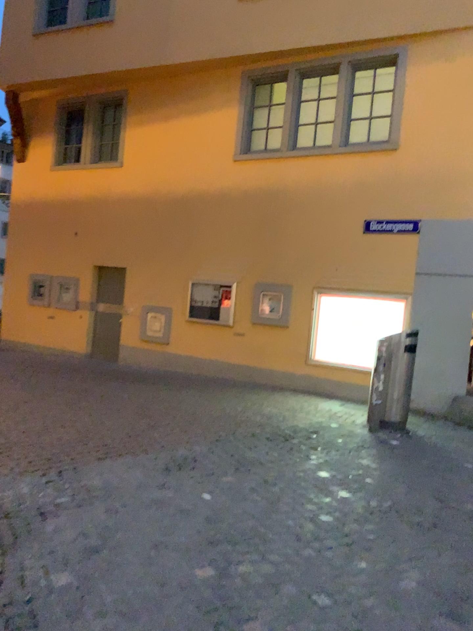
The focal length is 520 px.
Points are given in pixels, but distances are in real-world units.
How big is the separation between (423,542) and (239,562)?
122cm

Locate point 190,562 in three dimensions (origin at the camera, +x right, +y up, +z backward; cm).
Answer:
(-23, -129, -267)

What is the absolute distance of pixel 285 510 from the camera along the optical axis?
3.47 m

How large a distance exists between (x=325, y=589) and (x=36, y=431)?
318cm

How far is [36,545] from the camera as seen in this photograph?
2.72 meters

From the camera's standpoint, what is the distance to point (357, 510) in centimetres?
359

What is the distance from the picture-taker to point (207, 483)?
3.87m

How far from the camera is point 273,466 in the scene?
4.41m

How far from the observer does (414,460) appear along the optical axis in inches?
196

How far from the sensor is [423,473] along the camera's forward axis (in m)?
4.61

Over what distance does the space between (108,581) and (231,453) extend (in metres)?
2.28

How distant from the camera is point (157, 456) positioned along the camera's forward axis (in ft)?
14.4

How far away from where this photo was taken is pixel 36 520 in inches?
119

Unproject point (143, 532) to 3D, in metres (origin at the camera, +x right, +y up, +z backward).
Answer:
(-0.52, -1.26, -2.96)

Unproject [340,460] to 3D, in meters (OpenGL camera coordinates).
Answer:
(0.94, -1.37, -4.72)
